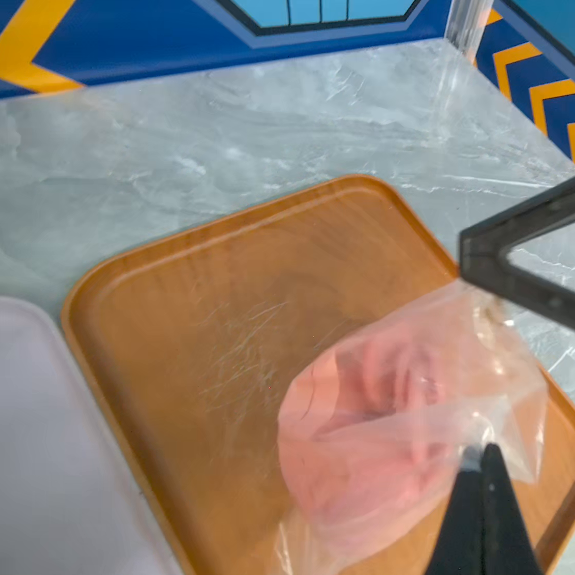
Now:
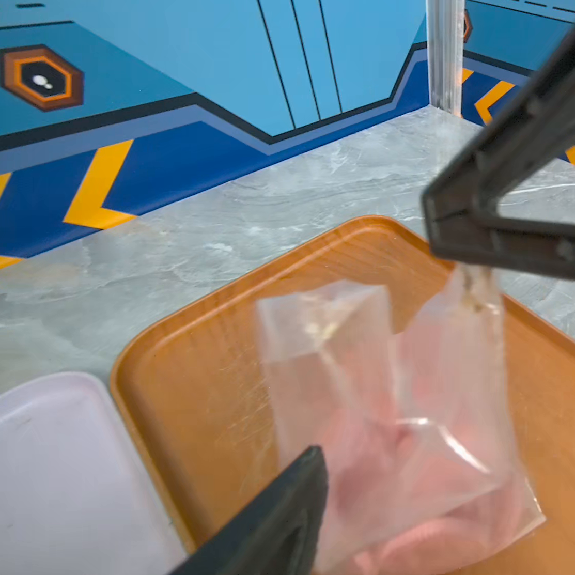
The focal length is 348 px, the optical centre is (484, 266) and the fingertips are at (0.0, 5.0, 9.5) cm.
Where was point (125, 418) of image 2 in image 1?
[82, 366]
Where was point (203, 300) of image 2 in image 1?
[173, 239]
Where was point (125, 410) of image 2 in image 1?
[82, 357]
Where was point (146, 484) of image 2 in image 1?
[109, 444]
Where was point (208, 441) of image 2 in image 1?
[177, 405]
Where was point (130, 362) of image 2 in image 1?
[85, 298]
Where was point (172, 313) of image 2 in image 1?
[136, 245]
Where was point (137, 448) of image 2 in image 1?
[98, 404]
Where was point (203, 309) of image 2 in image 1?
[171, 247]
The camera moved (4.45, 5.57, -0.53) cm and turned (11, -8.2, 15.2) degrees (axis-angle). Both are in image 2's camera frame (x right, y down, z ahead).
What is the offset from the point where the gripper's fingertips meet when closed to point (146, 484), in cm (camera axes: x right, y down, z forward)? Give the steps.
Match in image 1: (109, 444)
Lens distortion: small
With the camera's turn undone = (109, 444) rotated by (-11, 8.2, -15.2) degrees = (225, 599)
Parallax in y = 599 - 484 = 115 px
Pixels from centre = 599 - 266 = 333 px
Depth = (focal length · move down - pixels from centre · move ahead) / parallax = (348 · 5.57 - 333 · (-0.53)) / 115 = (1938.36 - (-176.49)) / 115 = 2114.85 / 115 = 18.4 cm
Right of the camera ≈ -17.9 cm
Down from the camera ≈ 10.8 cm
Offset = (right, down, depth) - fingertips = (-17.9, 10.8, 18.4) - (0.0, 5.0, 9.5) = (-17.9, 5.8, 8.9) cm
Between the fingers? no
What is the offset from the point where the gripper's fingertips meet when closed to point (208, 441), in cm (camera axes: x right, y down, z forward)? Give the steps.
Match in image 1: (177, 405)
Lens distortion: small
With the camera's turn undone = (177, 405) rotated by (-11, 8.2, -15.2) degrees = (281, 543)
Parallax in y = 543 - 441 = 102 px
Pixels from centre = 543 - 266 = 277 px
Depth = (focal length · move down - pixels from centre · move ahead) / parallax = (348 · 5.57 - 277 · (-0.53)) / 102 = (1938.36 - (-146.81)) / 102 = 2085.17 / 102 = 20.4 cm
Right of the camera ≈ -16.1 cm
Down from the camera ≈ 9.7 cm
Offset = (right, down, depth) - fingertips = (-16.1, 9.7, 20.4) - (0.0, 5.0, 9.5) = (-16.1, 4.7, 10.9) cm
Between the fingers? no
